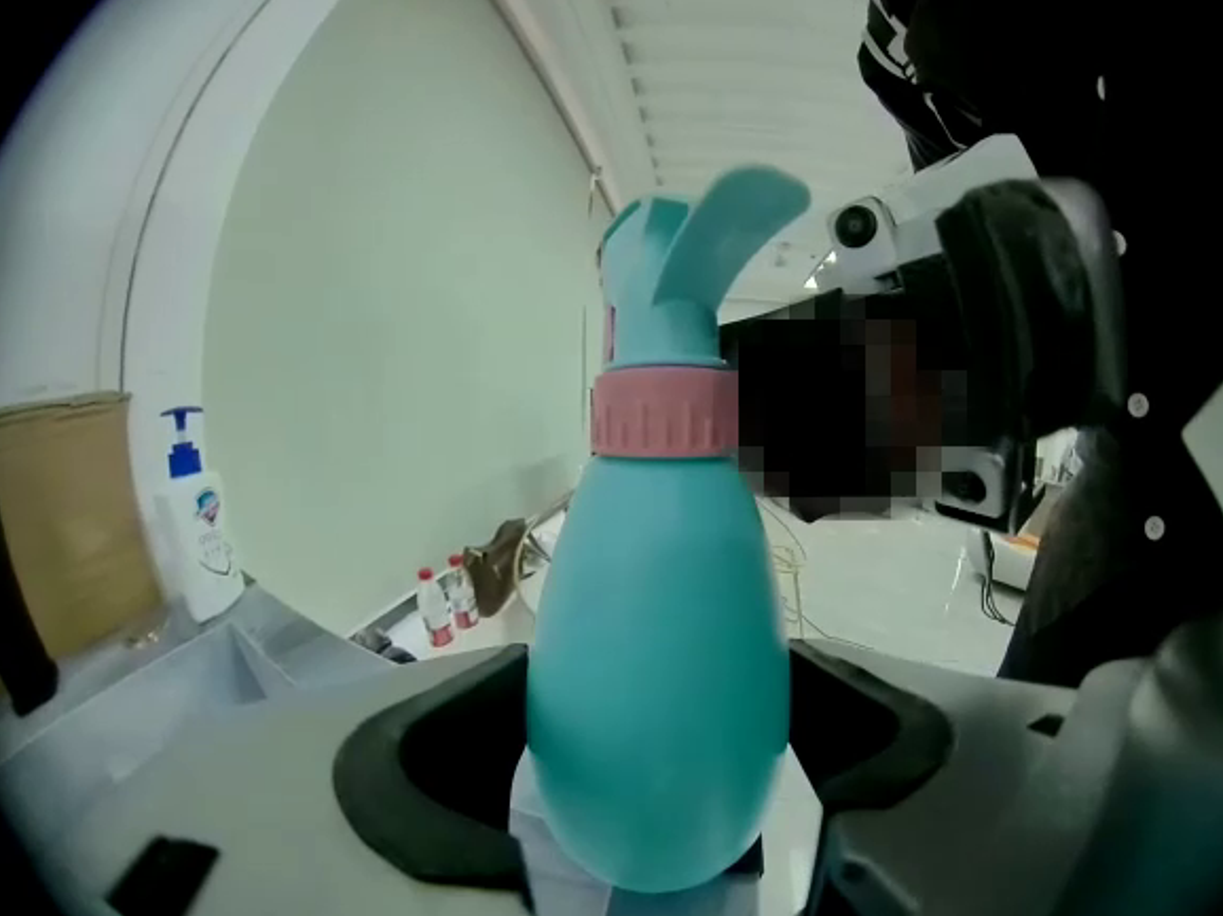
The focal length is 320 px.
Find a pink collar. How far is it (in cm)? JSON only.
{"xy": [663, 411], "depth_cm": 7.5}
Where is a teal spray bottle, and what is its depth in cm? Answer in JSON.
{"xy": [659, 667], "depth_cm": 7.0}
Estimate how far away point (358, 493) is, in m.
0.562
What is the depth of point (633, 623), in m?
0.072
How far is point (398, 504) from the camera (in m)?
0.684
